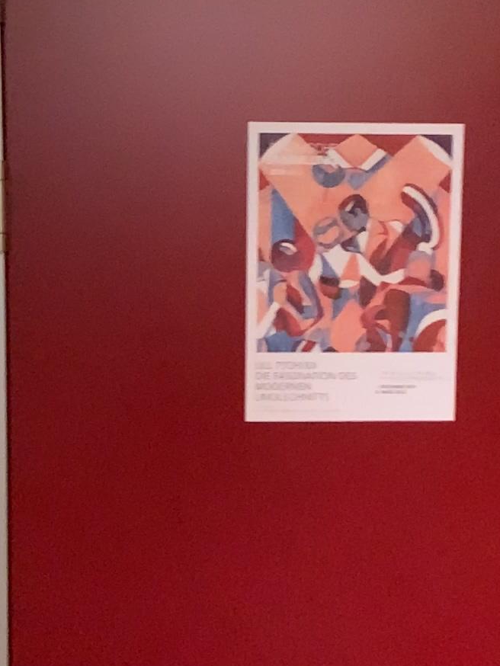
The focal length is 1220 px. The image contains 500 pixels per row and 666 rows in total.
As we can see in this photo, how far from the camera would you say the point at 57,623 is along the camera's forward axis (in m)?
1.75

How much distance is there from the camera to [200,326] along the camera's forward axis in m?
1.69

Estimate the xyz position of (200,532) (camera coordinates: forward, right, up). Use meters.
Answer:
(1.74, -0.07, -0.28)

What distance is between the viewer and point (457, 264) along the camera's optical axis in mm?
1689

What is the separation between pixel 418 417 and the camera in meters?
1.73

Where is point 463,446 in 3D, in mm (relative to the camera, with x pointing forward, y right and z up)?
(1737, 304, -162)

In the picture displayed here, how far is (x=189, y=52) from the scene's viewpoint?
161cm

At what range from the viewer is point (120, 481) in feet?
5.63

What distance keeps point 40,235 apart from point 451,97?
0.59 metres

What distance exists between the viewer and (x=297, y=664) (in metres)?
1.78

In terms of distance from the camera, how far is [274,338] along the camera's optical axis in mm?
1690

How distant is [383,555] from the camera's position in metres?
1.76

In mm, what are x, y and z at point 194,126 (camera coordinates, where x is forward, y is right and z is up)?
(1633, -75, 279)
